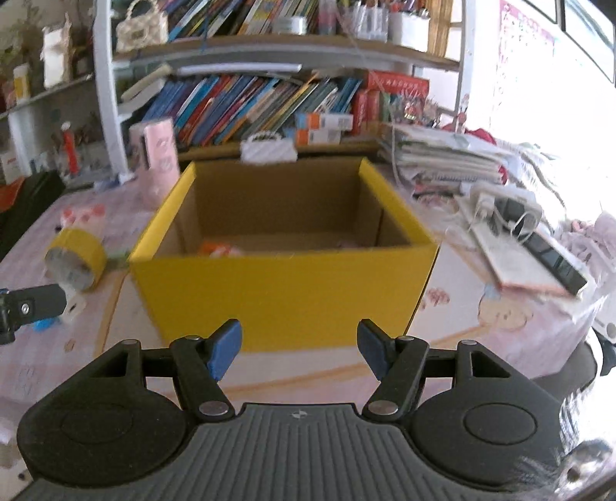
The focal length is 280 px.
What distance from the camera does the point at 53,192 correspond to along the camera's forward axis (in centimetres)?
56.8

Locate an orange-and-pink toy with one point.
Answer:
[221,249]

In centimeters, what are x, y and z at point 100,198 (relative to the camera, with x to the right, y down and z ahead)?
(-46.1, -13.6, 55.4)

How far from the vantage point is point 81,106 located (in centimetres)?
68.9

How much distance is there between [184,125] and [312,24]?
424 millimetres

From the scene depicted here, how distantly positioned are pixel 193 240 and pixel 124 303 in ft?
0.401

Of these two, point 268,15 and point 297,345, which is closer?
point 297,345

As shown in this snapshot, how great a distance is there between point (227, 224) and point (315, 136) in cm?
41.0

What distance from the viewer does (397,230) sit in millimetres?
276

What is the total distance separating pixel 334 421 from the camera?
51 millimetres

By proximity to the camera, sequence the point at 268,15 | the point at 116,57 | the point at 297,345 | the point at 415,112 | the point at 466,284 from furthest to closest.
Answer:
the point at 415,112, the point at 268,15, the point at 116,57, the point at 466,284, the point at 297,345

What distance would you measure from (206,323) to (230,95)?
630 millimetres

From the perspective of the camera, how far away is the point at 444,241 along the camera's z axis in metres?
0.429

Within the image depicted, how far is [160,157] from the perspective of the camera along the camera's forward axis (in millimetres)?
447

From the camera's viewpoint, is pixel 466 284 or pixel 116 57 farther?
pixel 116 57

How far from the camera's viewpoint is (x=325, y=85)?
2.196 ft

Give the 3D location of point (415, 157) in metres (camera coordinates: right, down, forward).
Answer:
(0.250, -0.207, 0.543)

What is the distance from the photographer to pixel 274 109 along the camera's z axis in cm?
68.5
